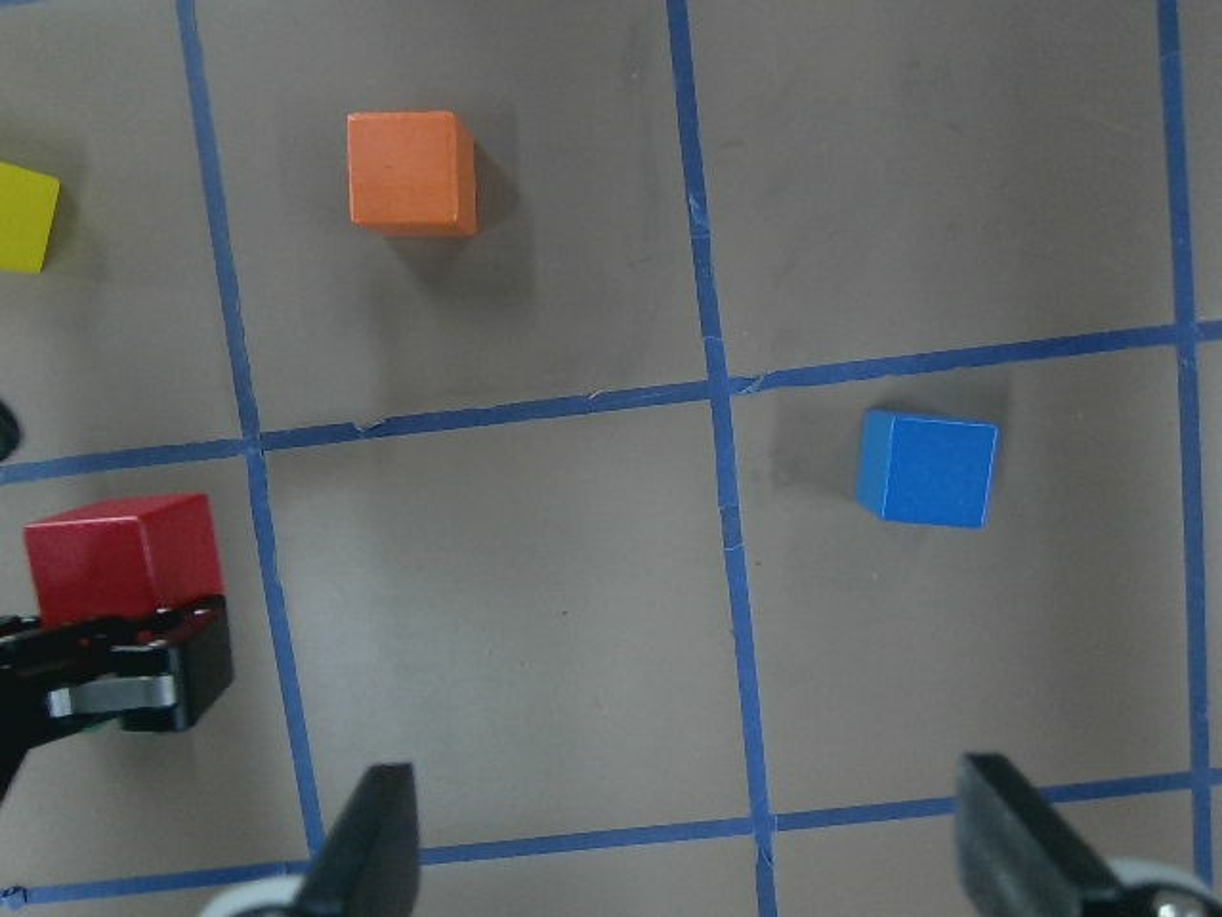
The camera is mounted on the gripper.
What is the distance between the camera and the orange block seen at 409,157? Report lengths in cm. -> 40 centimeters
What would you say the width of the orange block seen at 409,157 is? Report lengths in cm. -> 6 centimeters
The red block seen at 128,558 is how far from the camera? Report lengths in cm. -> 33 centimeters
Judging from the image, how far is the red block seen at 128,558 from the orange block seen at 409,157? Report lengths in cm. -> 21 centimeters
